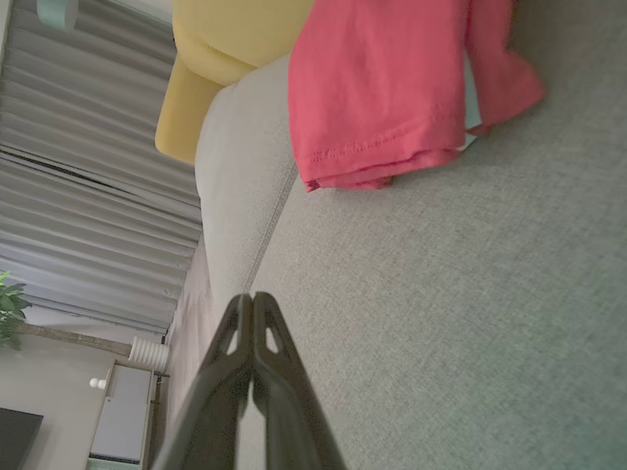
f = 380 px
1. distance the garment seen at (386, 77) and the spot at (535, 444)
Roughly 16.2 cm.
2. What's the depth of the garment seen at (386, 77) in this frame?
Roughly 19.4 cm.
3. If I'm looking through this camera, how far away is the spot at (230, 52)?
Roughly 136.5 cm.
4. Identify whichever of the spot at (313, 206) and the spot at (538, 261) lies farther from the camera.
The spot at (313, 206).
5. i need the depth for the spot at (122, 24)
Roughly 308.8 cm.
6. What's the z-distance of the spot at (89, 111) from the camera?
Roughly 317.1 cm.
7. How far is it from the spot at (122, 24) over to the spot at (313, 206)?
Roughly 362.4 cm.
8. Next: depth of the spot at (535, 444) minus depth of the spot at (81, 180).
Roughly -317.6 cm.
